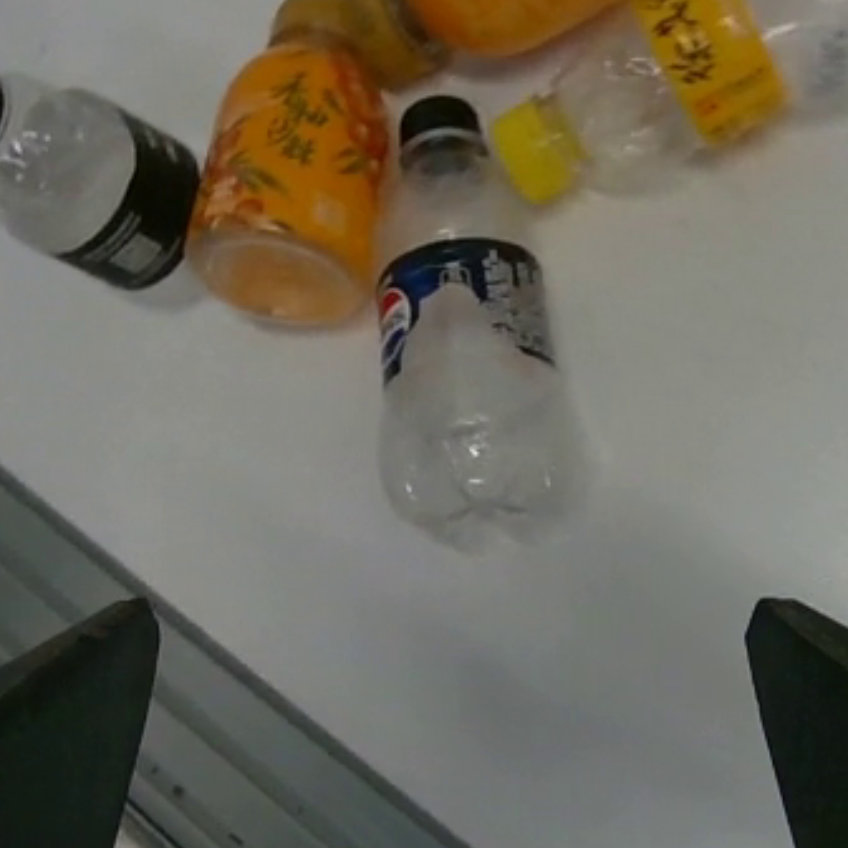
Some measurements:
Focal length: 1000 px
Which is the smaller physical object here, the yellow cap near (541,157) or the orange bottle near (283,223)? the yellow cap
With respect to the orange bottle, is the yellow cap near (541,157) on the right or the left as seen in the photo? right
